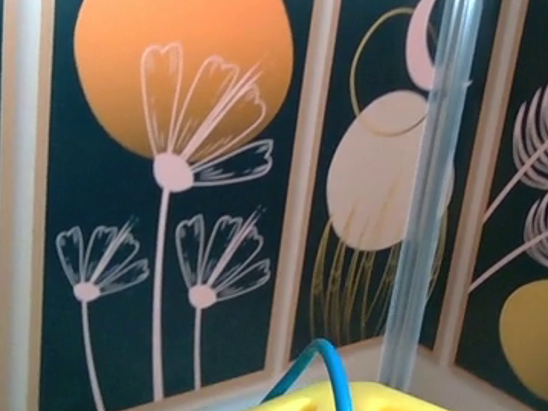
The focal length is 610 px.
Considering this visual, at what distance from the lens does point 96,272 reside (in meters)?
0.69

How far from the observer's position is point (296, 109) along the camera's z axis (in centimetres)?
78.0

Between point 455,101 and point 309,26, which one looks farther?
point 455,101

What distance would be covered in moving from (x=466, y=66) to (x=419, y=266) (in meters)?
0.33

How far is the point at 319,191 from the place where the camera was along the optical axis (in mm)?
846

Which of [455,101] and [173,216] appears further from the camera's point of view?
[455,101]

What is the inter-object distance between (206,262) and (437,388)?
481 millimetres

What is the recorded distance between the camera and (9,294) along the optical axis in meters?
0.64

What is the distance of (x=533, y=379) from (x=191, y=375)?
48.6cm

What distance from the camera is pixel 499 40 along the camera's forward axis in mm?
848

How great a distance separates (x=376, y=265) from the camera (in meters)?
0.96

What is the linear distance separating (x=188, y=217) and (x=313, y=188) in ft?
0.62

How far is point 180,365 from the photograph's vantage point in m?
0.79

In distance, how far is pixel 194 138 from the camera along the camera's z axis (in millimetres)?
707

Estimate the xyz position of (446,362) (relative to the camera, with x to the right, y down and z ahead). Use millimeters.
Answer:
(284, 259, 975)

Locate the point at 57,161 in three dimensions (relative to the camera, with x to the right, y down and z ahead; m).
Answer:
(-0.214, -0.045, 0.626)
